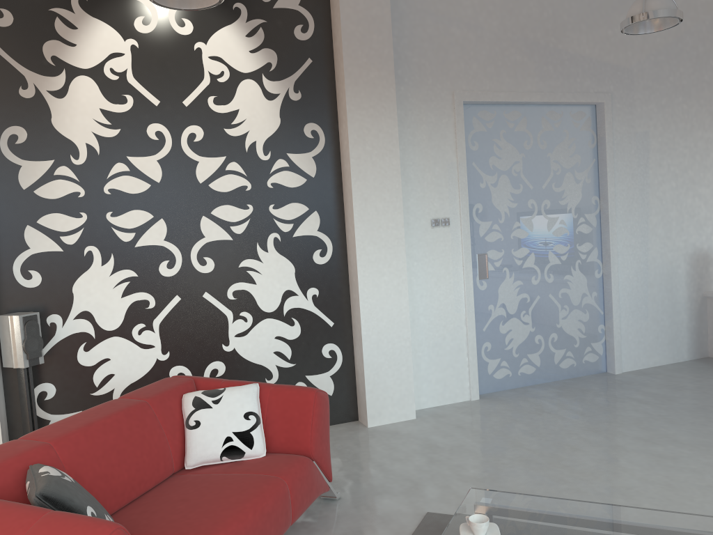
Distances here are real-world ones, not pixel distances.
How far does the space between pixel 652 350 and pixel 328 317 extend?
3240mm

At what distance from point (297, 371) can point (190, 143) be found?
5.99 ft

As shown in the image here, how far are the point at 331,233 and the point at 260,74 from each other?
1.27 meters

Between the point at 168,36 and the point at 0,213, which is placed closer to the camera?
the point at 0,213

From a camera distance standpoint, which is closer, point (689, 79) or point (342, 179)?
point (342, 179)

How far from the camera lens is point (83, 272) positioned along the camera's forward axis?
4108mm

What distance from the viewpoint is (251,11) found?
4428 mm

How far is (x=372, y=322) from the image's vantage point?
463cm

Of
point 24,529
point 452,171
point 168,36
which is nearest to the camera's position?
point 24,529

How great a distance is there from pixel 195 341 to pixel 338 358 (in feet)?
3.56

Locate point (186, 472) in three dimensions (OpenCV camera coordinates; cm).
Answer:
(-83, 101, 304)

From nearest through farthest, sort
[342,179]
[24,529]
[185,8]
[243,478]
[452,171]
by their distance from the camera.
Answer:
[24,529] → [243,478] → [185,8] → [342,179] → [452,171]

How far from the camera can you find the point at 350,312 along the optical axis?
4.78 metres

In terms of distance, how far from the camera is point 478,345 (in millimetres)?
5288

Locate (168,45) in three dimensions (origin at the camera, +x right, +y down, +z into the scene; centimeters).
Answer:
(-129, -152, 424)

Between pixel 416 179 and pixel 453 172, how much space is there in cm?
35

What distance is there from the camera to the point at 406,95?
192 inches

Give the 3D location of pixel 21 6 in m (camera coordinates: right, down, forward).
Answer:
(-2.13, -1.66, 3.92)

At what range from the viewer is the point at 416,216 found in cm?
494

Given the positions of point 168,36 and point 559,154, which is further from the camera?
point 559,154

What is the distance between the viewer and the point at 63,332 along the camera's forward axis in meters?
4.08

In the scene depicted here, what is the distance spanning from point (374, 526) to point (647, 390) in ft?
10.1

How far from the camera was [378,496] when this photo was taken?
3.46 meters
